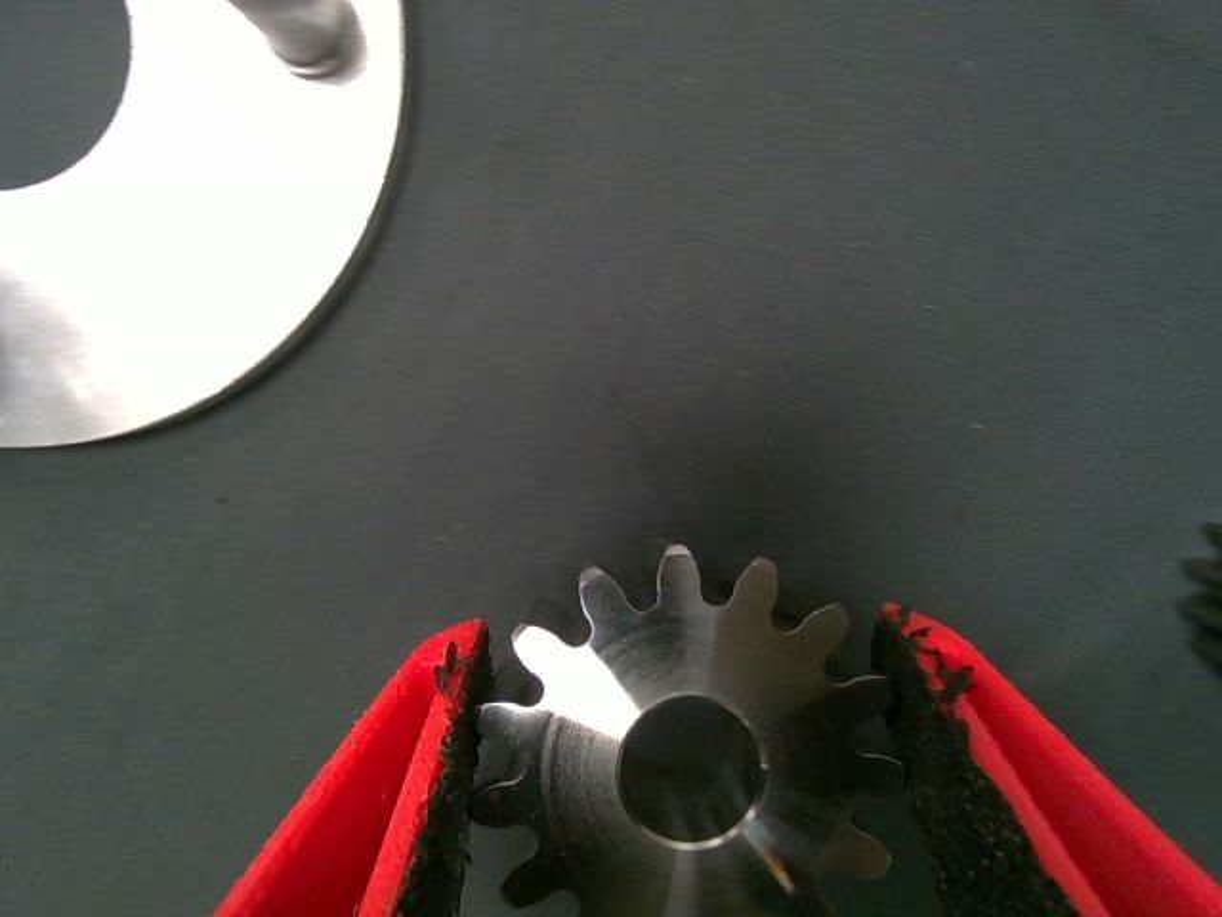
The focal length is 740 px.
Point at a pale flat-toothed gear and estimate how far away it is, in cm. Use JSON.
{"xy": [690, 772], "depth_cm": 8.1}
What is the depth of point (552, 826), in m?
0.080
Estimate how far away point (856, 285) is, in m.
0.136
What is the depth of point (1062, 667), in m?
0.141
